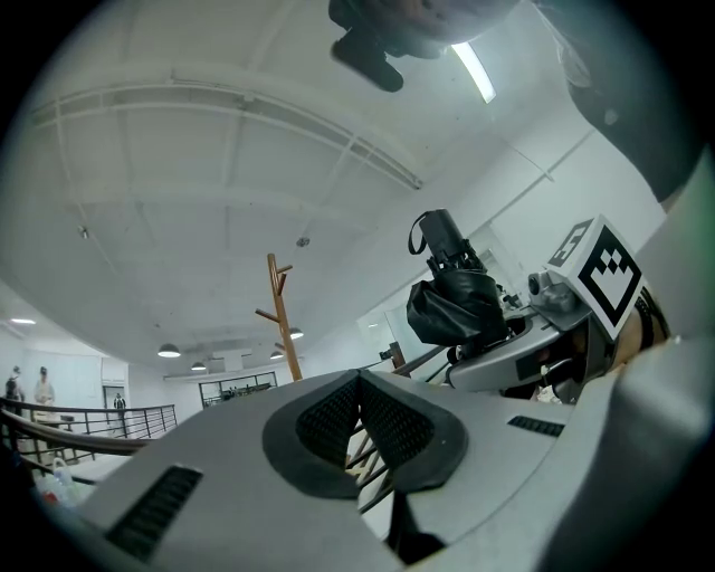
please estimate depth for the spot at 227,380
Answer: 5.19m.
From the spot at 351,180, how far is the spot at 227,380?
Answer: 7.88m.
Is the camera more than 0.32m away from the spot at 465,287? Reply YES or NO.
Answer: NO.
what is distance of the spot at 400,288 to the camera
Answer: 3.10m.
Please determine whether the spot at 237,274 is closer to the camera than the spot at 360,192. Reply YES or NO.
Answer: NO.
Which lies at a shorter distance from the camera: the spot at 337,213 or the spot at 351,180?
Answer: The spot at 351,180.
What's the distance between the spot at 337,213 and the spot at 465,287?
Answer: 3.07m.
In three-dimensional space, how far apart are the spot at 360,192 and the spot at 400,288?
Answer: 1.86m.
